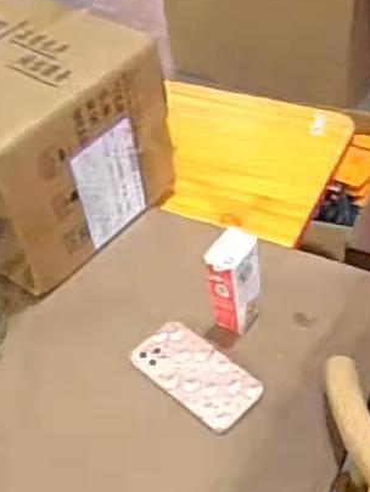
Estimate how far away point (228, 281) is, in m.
0.814
